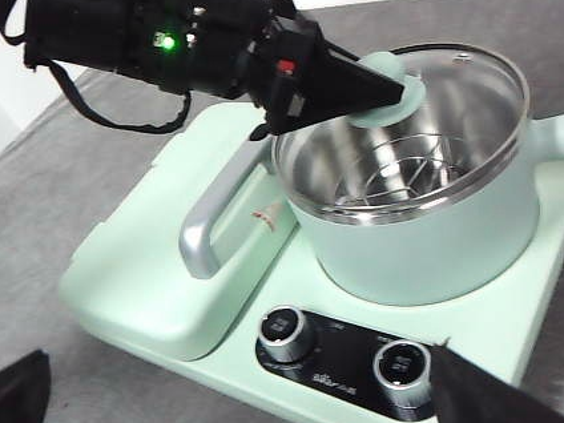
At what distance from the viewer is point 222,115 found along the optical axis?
0.579 m

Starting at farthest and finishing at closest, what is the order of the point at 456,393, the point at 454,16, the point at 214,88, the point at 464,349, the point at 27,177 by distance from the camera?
the point at 27,177 → the point at 454,16 → the point at 464,349 → the point at 214,88 → the point at 456,393

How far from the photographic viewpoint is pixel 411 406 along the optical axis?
13.28 inches

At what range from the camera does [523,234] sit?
38.2 cm

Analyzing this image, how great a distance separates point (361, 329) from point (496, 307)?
3.21 inches

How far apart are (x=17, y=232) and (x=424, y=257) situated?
56.8cm

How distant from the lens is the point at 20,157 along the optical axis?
0.890 m

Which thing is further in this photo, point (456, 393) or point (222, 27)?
point (222, 27)

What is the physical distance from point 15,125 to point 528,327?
156.0 cm

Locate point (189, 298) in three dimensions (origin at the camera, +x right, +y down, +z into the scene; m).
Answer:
(-0.065, 0.062, 0.418)

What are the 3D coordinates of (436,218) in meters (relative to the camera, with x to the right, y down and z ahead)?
(0.084, 0.004, 0.335)

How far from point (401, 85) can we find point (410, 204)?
0.235ft

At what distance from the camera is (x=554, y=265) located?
1.242 ft

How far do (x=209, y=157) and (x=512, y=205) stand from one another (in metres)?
0.270

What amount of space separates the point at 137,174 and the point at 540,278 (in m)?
0.498

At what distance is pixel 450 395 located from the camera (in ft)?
0.366

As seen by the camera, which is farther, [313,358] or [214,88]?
[313,358]

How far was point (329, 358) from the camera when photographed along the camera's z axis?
1.251 ft

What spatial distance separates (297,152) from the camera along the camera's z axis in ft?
1.349

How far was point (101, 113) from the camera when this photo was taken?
0.897 m

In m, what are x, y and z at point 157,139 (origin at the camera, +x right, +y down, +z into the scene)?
(-0.163, -0.095, 0.779)

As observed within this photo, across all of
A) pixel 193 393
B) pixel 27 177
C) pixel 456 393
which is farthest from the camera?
pixel 27 177

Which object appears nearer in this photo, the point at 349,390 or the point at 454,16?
the point at 349,390
